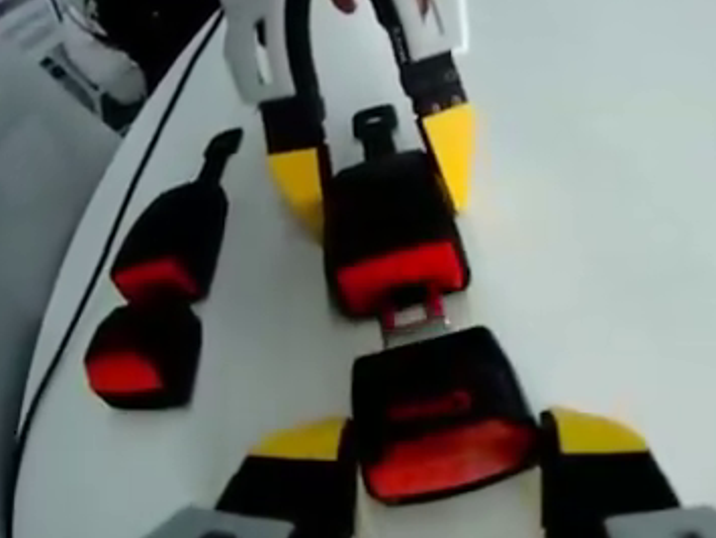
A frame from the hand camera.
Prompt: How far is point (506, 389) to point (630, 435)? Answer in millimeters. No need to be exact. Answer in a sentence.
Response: The segment joining point (506, 389) and point (630, 435) has a length of 36 millimetres.

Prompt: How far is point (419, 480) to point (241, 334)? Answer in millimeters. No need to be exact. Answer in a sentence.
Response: The segment joining point (419, 480) and point (241, 334) has a length of 105 millimetres.

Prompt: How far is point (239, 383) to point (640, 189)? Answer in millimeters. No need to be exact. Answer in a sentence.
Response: The segment joining point (239, 383) and point (640, 189) has a length of 197 millimetres.

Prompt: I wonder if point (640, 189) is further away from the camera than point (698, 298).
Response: yes

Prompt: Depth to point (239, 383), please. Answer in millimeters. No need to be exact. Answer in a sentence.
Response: The depth of point (239, 383) is 165 millimetres.

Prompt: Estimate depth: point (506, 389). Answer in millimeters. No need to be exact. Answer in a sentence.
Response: The range from the camera to point (506, 389) is 107 millimetres.

